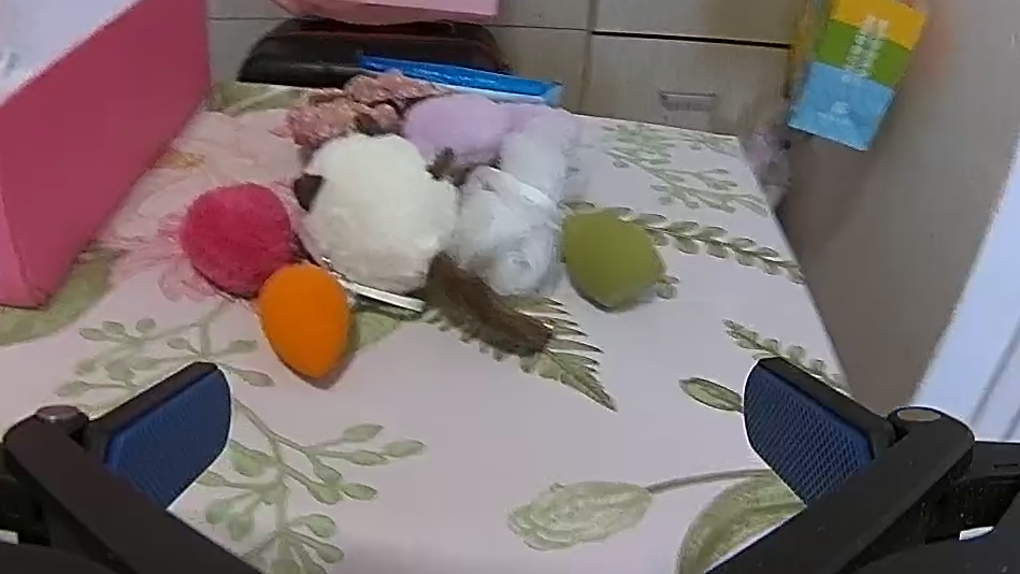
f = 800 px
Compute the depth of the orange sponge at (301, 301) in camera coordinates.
The depth is 33.0 centimetres.
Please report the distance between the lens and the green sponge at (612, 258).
38.0 centimetres from the camera.
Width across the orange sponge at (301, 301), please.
About 3.8 centimetres across.
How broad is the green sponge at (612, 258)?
Somewhere near 4.3 centimetres.
